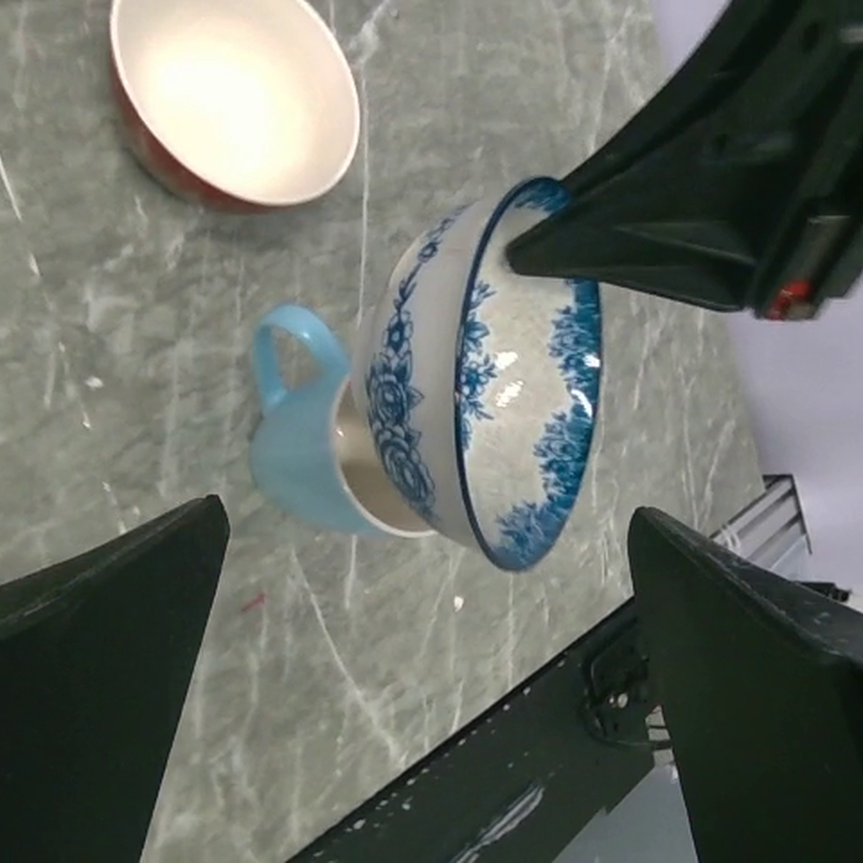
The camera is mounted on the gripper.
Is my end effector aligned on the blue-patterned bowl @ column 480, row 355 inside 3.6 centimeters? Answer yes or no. no
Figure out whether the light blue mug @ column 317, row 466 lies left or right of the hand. left
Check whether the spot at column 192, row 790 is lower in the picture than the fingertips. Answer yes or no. yes
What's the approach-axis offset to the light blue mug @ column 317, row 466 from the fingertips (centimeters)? approx. 9.2 centimeters
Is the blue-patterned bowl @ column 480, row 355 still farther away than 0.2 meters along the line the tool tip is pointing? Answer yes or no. no
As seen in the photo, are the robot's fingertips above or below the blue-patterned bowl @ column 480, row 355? below
